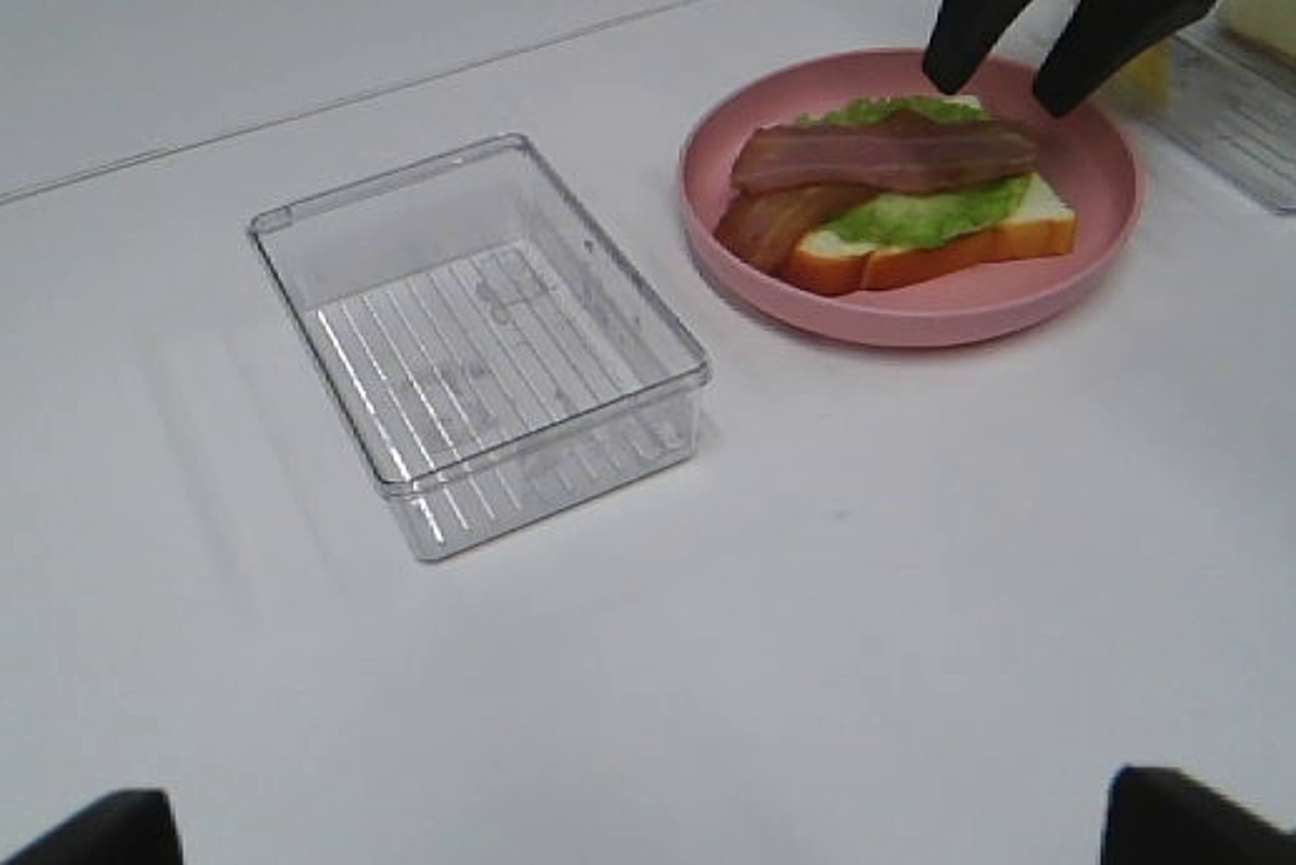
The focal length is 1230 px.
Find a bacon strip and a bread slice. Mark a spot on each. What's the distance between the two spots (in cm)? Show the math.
Bacon strip: at (908, 154), depth ≈ 56.0 cm
Bread slice: at (830, 267), depth ≈ 54.5 cm
Offset across the image ≈ 6.5 cm
Depth offset = 56.0 - 54.5 = 1.5 cm
Distance = √(offset across the image² + depth offset²) = √(6.5² + 1.5²) = 6.7 cm
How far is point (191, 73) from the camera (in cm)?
71.8
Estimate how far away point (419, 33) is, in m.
0.74
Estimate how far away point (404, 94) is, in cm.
69.3
